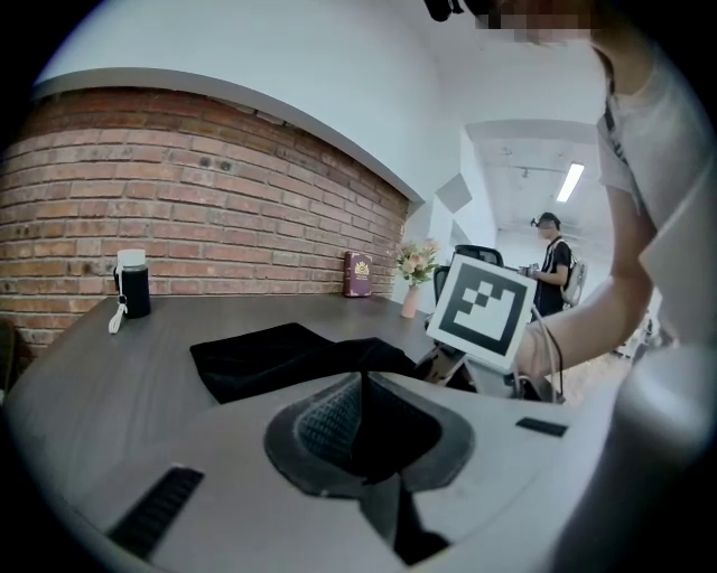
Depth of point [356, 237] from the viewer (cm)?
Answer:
88.1 cm
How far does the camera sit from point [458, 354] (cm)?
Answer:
11.2 cm
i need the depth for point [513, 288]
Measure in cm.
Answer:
9.4 cm
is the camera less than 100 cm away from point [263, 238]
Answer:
Yep
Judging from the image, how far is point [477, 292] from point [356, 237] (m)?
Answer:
0.828 m
